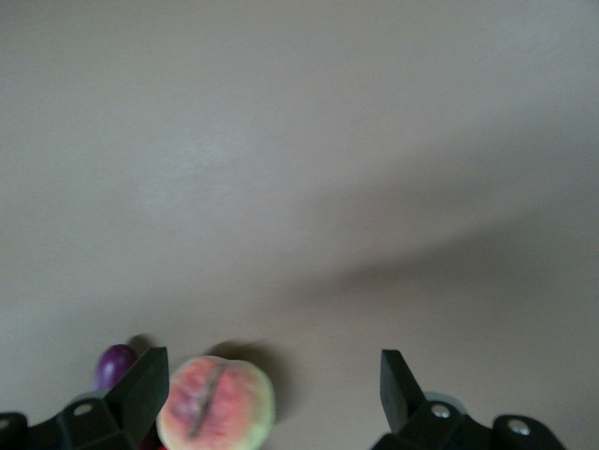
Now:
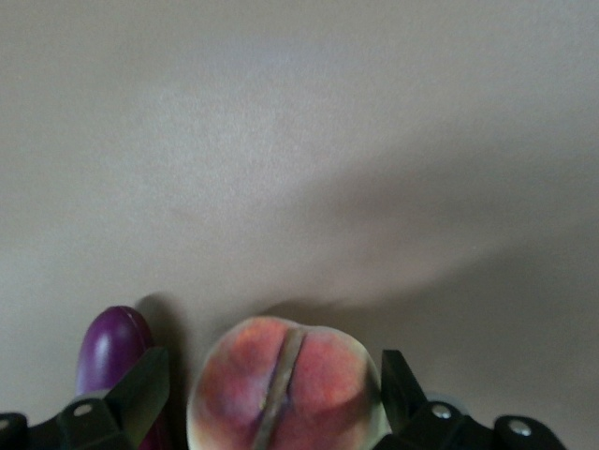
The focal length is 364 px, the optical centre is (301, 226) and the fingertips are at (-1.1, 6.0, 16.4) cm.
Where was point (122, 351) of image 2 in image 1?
[121, 370]
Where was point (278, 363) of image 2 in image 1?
[207, 386]
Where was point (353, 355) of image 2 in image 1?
[251, 384]
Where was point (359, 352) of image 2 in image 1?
[255, 382]
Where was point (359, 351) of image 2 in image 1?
[256, 381]
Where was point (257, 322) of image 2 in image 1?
[199, 361]
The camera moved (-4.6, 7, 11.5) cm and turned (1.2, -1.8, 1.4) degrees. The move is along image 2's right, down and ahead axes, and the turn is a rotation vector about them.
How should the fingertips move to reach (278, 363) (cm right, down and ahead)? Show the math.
In image 1: (207, 386)
Lens distortion: small
Without the rotation = (207, 386) rotated by (-1.2, 1.8, -1.4) degrees = (222, 396)
Disparity in x = 222 - 278 = -56 px
Pixels from centre = 222 - 301 = -79 px
Depth = (focal length · move right - pixels from centre · move ahead) / disparity = (364 · (-4.6) - (-79) · 11.5) / (-56) = (-1674.4 - (-908.5)) / (-56) = -765.9 / (-56) = 13.7 cm
Right of the camera = (x - centre x) · depth / focal length = (278 - 301) · 13.7 / 364 = -0.9 cm
Down from the camera = (y - centre y) · depth / focal length = (363 - 226) · 13.7 / 364 = 5.2 cm
Offset = (right, down, depth) - fingertips = (-0.9, 5.2, 13.7) - (-1.1, 6.0, 16.4) = (0.2, -0.8, -2.7) cm
If I closed now, would that point be between the fingertips? maybe
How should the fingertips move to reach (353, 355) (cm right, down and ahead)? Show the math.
In image 1: (251, 384)
Lens distortion: small
Without the rotation = (251, 384) rotated by (-1.2, 1.8, -1.4) degrees = (266, 394)
Disparity in x = 266 - 353 = -87 px
Pixels from centre = 266 - 301 = -35 px
Depth = (focal length · move right - pixels from centre · move ahead) / disparity = (364 · (-4.6) - (-35) · 11.5) / (-87) = (-1674.4 - (-402.5)) / (-87) = -1271.9 / (-87) = 14.6 cm
Right of the camera = (x - centre x) · depth / focal length = (353 - 301) · 14.6 / 364 = 2.1 cm
Down from the camera = (y - centre y) · depth / focal length = (355 - 226) · 14.6 / 364 = 5.2 cm
Offset = (right, down, depth) - fingertips = (2.1, 5.2, 14.6) - (-1.1, 6.0, 16.4) = (3.2, -0.8, -1.8) cm
If I closed now, would that point be between the fingertips? maybe
